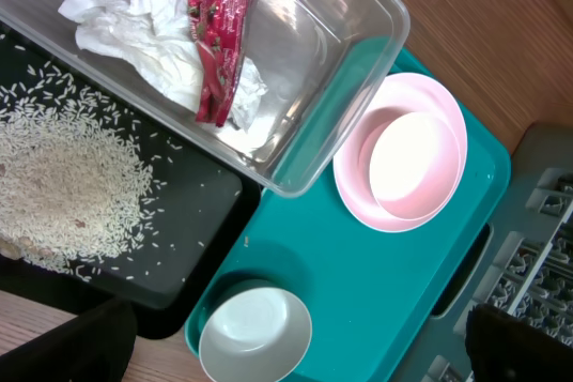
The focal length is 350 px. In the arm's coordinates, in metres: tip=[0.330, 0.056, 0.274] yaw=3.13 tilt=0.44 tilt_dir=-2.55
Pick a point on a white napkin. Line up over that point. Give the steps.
White napkin: at (134, 31)
Going straight down, the gripper lands at: (201, 171)
Offset right in the image ≈ -0.050 m
Offset up in the image ≈ 0.120 m
Image right, in the arm's axes = (cos(yaw), sin(yaw)) = (cos(3.13), sin(3.13)) = (-1.000, 0.012)
Image up, in the arm's axes = (-sin(yaw), cos(yaw)) = (-0.012, -1.000)
Move = offset right · image right + offset up · image up = -0.050 · (-1.000, 0.012) + 0.120 · (-0.012, -1.000) = (0.049, -0.121) m
Goal = tip + move = (0.330, 0.056) + (0.049, -0.121) = (0.379, -0.065) m
Length of the move = √(0.049² + (-0.121)²) = 0.131 m
Lined up already (within 0.02 m)? 0.131 ≥ 0.02, so no
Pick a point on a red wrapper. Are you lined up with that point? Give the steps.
Red wrapper: at (217, 15)
Going straight down, the gripper lands at: (201, 171)
Offset right in the image ≈ 0.014 m
Offset up in the image ≈ 0.135 m
Image right, in the arm's axes = (cos(yaw), sin(yaw)) = (cos(3.13), sin(3.13)) = (-1.000, 0.012)
Image up, in the arm's axes = (-sin(yaw), cos(yaw)) = (-0.012, -1.000)
Move = offset right · image right + offset up · image up = 0.014 · (-1.000, 0.012) + 0.135 · (-0.012, -1.000) = (-0.016, -0.135) m
Goal = tip + move = (0.330, 0.056) + (-0.016, -0.135) = (0.314, -0.079) m
Length of the move = √((-0.016)² + (-0.135)²) = 0.136 m
Lined up (within 0.02 m)? 0.136 ≥ 0.02, so no
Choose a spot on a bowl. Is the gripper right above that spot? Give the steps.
Bowl: at (254, 340)
Going straight down, the gripper lands at: (201, 171)
Offset right in the image ≈ 0.050 m
Offset up in the image ≈ -0.204 m
Image right, in the arm's axes = (cos(yaw), sin(yaw)) = (cos(3.13), sin(3.13)) = (-1.000, 0.012)
Image up, in the arm's axes = (-sin(yaw), cos(yaw)) = (-0.012, -1.000)
Move = offset right · image right + offset up · image up = 0.050 · (-1.000, 0.012) + (-0.204) · (-0.012, -1.000) = (-0.048, 0.205) m
Goal = tip + move = (0.330, 0.056) + (-0.048, 0.205) = (0.282, 0.261) m
Length of the move = √((-0.048)² + 0.205²) = 0.211 m
Lined up (within 0.02 m)? 0.211 ≥ 0.02, so no
